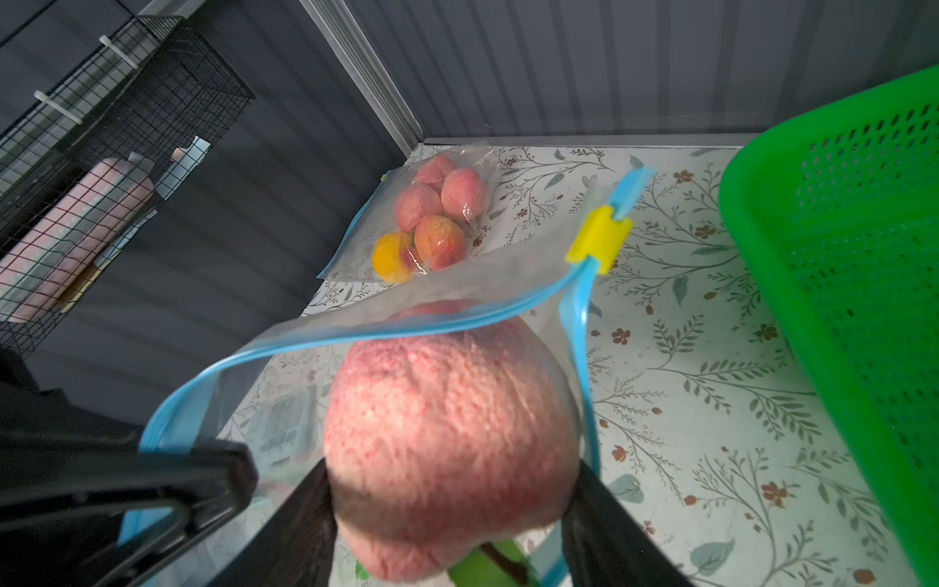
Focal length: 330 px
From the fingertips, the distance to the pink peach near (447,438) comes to 3 cm.
